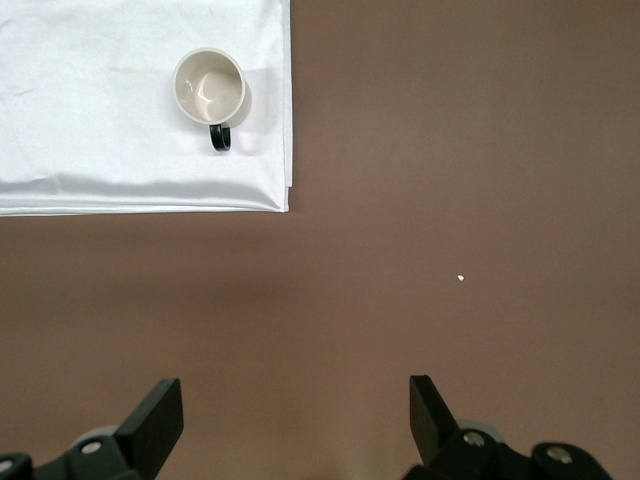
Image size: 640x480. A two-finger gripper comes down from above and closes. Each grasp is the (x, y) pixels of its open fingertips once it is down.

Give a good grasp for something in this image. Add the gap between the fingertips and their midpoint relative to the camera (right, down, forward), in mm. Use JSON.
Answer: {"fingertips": [[235, 87], [252, 73]], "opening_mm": 32, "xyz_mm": [-112, -231, 550]}

